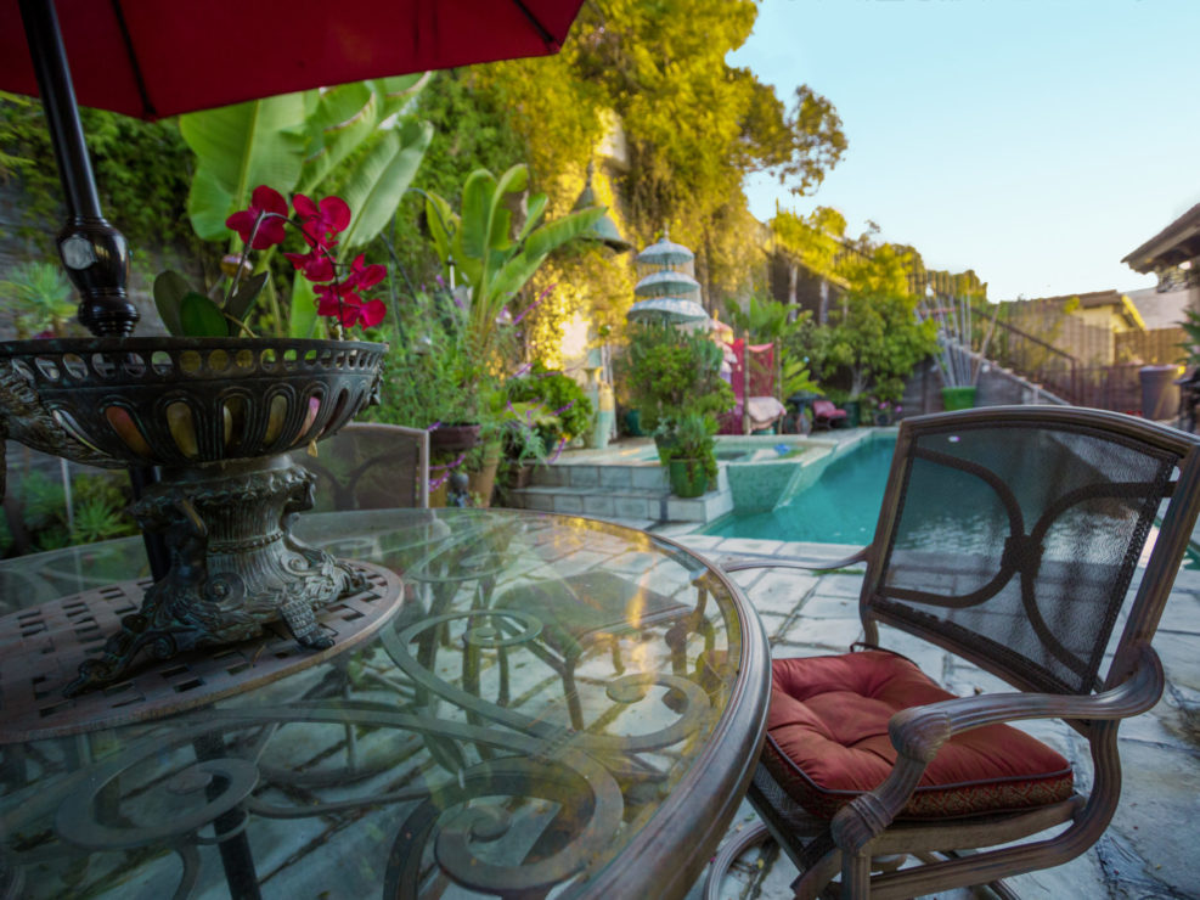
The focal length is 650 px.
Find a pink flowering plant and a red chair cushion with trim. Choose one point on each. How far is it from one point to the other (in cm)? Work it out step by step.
Pink flowering plant: pixel (308, 265), depth ≈ 99.9 cm
Red chair cushion with trim: pixel (862, 751), depth ≈ 103.7 cm
Difference across the image ≈ 115.8 cm
Depth difference = 103.7 - 99.9 = 3.8 cm
Distance = √(difference across the image² + depth difference²) = √(115.8² + 3.8²) = 115.9 cm
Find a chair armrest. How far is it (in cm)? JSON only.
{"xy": [969, 715], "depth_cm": 91.3}
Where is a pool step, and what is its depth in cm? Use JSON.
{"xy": [618, 493], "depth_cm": 393.9}
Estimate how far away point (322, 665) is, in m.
0.968
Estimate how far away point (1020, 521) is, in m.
1.148
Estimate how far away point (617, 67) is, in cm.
589.5
